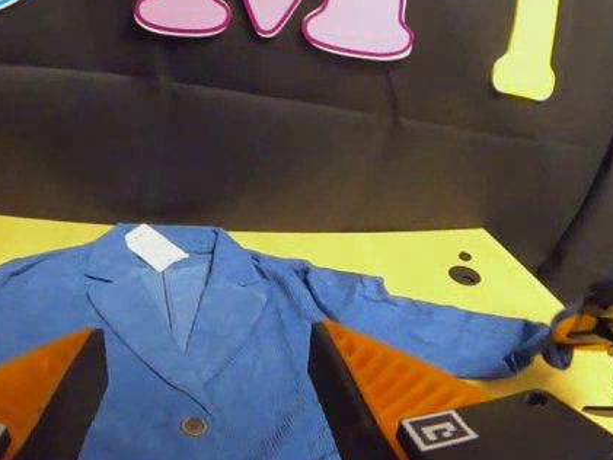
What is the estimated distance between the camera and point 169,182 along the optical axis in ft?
1.960

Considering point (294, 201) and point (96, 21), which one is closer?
point (96, 21)

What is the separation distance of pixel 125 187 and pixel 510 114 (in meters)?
0.590

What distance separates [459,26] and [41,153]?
59.0 centimetres

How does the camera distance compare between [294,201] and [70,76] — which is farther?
[294,201]

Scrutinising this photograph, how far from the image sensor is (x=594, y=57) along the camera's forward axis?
65.5cm

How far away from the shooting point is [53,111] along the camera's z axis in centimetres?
48.8

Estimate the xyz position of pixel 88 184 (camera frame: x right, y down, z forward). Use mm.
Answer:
(-289, -64, 568)

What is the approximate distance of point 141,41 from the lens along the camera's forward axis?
0.457 meters

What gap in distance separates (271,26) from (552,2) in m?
0.452

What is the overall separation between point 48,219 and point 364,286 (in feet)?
1.457

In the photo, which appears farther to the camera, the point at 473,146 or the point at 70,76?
the point at 473,146

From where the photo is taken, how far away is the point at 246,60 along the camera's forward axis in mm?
505

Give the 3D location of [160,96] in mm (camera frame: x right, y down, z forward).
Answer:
(-172, -180, 515)

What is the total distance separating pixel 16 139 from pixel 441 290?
61.4cm

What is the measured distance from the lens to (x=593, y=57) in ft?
2.144

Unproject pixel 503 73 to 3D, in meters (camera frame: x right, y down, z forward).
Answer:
(0.302, -0.240, 0.611)

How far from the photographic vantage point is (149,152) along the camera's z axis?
0.561 meters

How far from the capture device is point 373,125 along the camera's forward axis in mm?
608

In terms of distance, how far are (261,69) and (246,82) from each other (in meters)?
0.025

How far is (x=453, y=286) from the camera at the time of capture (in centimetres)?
64.8
